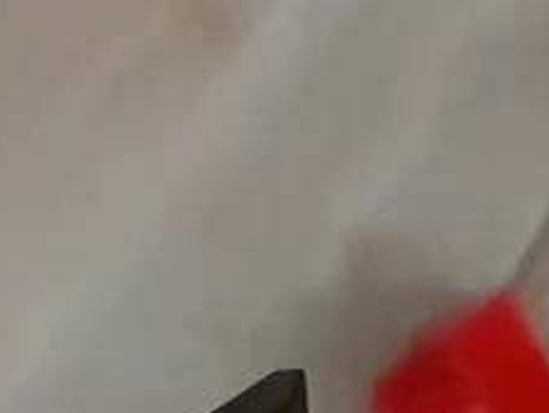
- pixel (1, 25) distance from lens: 19.7 cm
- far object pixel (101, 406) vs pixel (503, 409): pixel (101, 406)
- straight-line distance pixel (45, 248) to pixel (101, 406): 3.7 cm
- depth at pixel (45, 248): 18.7 cm
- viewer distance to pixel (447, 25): 20.7 cm
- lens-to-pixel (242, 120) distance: 19.7 cm
